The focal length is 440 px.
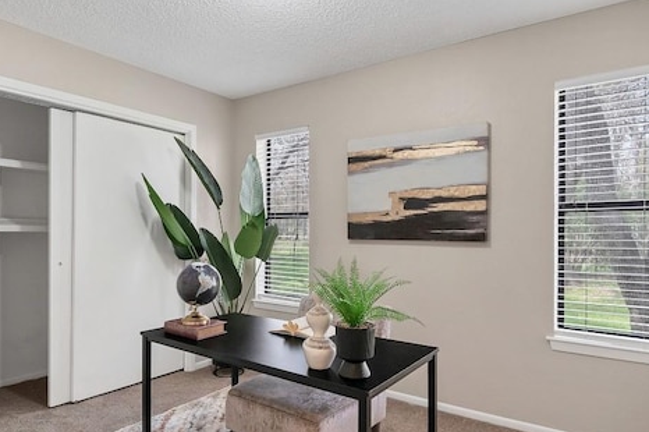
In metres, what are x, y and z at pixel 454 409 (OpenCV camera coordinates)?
(0.90, 1.35, 3.11)

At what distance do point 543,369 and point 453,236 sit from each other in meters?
1.00

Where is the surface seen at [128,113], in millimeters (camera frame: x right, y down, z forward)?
(-1582, -825, 3534)

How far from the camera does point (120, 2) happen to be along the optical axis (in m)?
2.56

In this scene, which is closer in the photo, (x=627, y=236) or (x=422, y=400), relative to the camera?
(x=627, y=236)

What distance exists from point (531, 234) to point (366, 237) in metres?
1.18

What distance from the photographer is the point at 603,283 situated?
8.77 ft

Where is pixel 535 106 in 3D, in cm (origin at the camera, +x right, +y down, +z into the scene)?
(133, -69, 287)

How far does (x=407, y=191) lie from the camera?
3.33 metres

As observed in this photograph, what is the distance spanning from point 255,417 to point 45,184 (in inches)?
122

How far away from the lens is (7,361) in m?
3.59

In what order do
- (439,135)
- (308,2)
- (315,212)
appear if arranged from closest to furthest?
(308,2) → (439,135) → (315,212)

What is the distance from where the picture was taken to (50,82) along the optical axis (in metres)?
3.04

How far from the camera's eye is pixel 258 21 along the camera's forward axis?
9.27 feet

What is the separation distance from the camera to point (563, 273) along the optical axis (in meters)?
2.80

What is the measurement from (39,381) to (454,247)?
360 centimetres

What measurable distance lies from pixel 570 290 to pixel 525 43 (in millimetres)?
1585

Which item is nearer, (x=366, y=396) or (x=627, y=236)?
(x=366, y=396)

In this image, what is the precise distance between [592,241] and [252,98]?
3124 millimetres

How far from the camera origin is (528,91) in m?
2.90

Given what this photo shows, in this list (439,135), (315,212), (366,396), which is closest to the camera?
(366,396)

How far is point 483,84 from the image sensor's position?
306 centimetres
